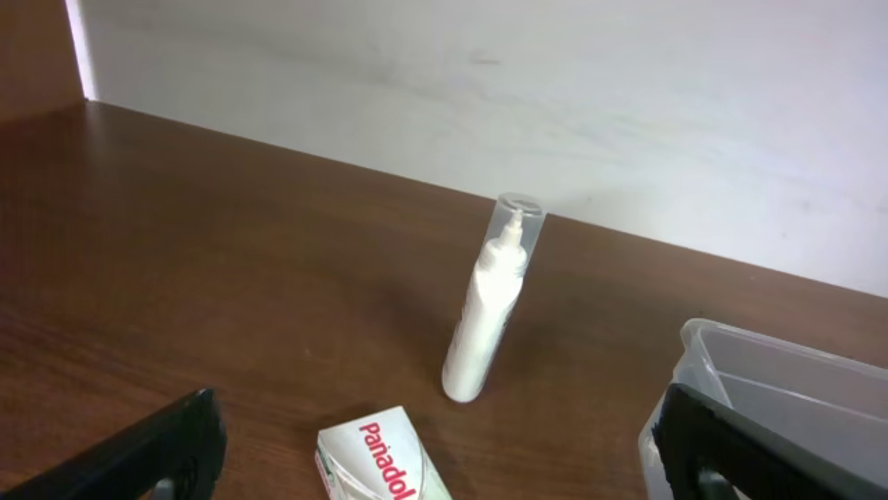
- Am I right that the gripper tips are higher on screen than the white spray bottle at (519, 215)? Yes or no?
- No.
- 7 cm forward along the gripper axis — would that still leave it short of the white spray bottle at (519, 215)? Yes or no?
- yes
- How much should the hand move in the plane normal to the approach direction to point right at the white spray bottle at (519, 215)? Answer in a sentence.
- The sideways and vertical offset from the gripper's axis to the white spray bottle at (519, 215) is 4.2 cm right and 2.3 cm down.
